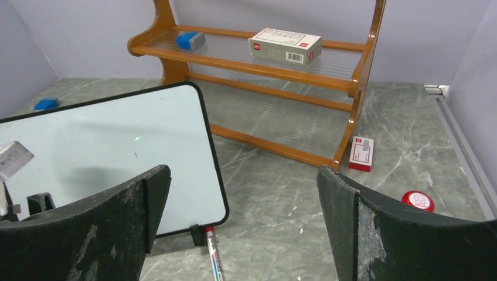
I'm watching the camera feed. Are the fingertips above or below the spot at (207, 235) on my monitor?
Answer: Above.
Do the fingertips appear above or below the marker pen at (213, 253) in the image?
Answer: Above.
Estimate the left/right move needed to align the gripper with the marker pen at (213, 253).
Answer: 0.052 meters left.
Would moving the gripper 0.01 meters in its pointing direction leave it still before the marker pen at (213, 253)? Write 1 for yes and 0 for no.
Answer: 1
